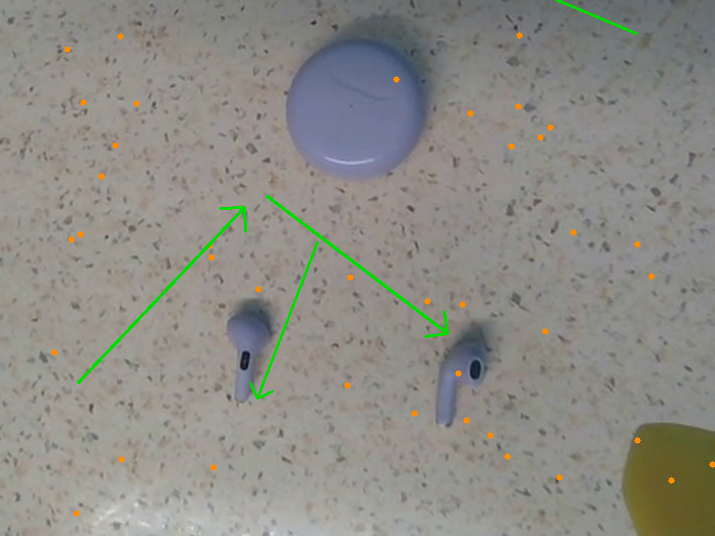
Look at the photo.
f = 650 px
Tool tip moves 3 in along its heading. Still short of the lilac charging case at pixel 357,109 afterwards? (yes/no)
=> Yes
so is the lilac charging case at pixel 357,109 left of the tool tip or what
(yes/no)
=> No
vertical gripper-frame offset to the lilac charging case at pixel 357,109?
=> Up: 0.3 in
